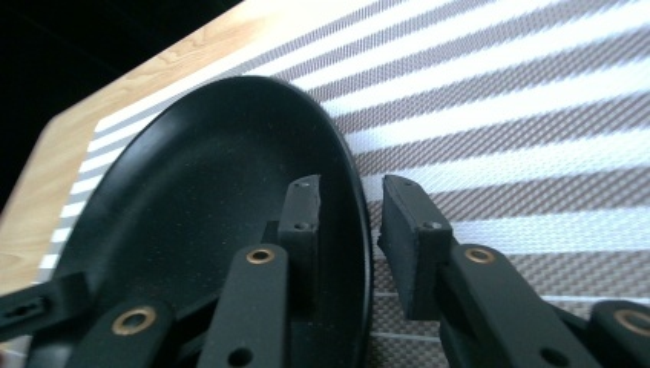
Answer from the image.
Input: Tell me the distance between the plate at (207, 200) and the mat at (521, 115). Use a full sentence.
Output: Measured point to point, the plate at (207, 200) and the mat at (521, 115) are 0.149 metres apart.
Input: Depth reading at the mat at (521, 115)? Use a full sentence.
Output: Relative to the camera, the mat at (521, 115) sits at a depth of 0.115 metres.
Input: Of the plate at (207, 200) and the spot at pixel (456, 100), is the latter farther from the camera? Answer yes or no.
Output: no
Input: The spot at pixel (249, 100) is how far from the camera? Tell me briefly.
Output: The spot at pixel (249, 100) sits 0.175 metres from the camera.
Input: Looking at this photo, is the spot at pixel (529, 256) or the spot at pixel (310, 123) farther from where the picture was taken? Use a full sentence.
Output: In this photo, of the spot at pixel (529, 256) and the spot at pixel (310, 123), the more distant one is the spot at pixel (310, 123).
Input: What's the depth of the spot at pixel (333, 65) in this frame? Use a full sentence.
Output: The camera depth at the spot at pixel (333, 65) is 0.179 metres.
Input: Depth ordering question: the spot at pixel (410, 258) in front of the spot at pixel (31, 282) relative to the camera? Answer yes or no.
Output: yes
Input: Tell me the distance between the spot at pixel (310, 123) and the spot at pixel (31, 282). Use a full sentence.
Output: A string stretched from the spot at pixel (310, 123) to the spot at pixel (31, 282) would measure 0.304 metres.
